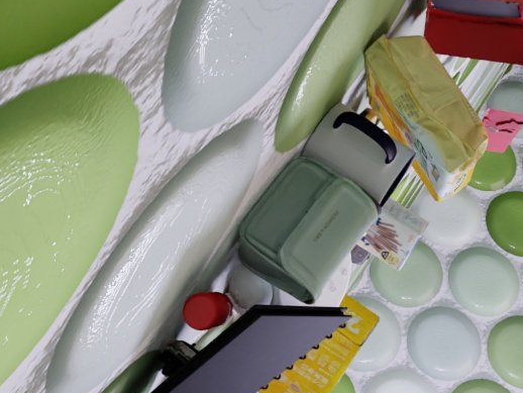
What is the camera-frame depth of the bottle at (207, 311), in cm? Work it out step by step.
Opposite edges: (181, 311), (232, 311)
True size across the view ≈ 5.2 cm
Size in the image = 232 - 181 = 51 px
Focal length ≈ 930 px
Distance from the camera = focal length × true size / size in the image = 930 × 5.2 / 51 = 94.8 cm
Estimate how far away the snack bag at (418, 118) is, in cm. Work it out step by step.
Opposite edges: (374, 41), (469, 179)
True size across the view ≈ 18.4 cm
Size in the image = √((469 - 374)² + (179 - 41)²) = 168 px
Distance from the camera = focal length × true size / size in the image = 930 × 18.4 / 168 = 101.9 cm
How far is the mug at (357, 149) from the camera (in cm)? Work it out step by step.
Opposite edges: (317, 125), (401, 180)
True size across the view ≈ 10.5 cm
Size in the image = √((401 - 317)² + (180 - 125)²) = 100 px
Distance from the camera = focal length × true size / size in the image = 930 × 10.5 / 100 = 97.7 cm
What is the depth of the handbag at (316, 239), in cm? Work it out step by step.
Opposite edges: (343, 176), (265, 280)
True size across the view ≈ 13.0 cm
Size in the image = √((343 - 265)² + (280 - 176)²) = 130 px
Distance from the camera = focal length × true size / size in the image = 930 × 13.0 / 130 = 93.0 cm
